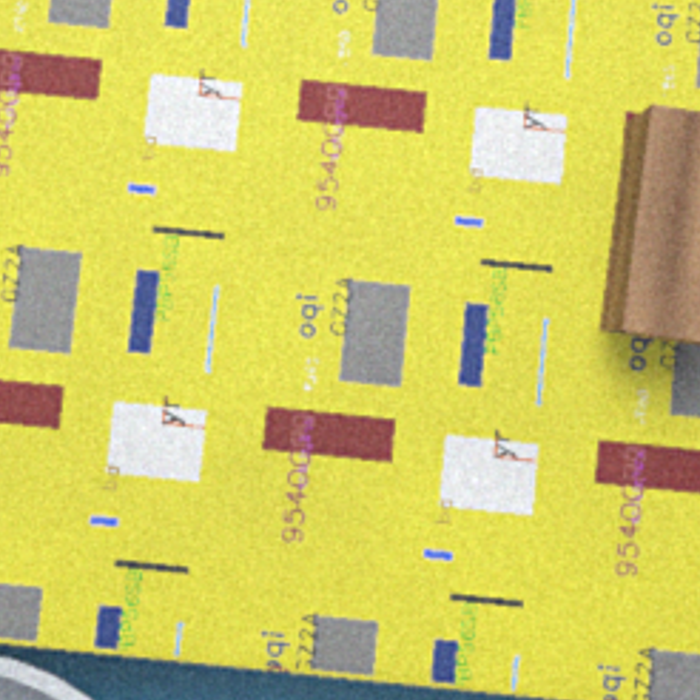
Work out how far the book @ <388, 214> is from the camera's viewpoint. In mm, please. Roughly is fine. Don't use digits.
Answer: two hundred thirty-six millimetres
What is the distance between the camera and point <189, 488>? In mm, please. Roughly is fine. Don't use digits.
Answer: two hundred thirty-six millimetres
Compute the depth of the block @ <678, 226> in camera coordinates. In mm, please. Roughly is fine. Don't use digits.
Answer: two hundred seventeen millimetres
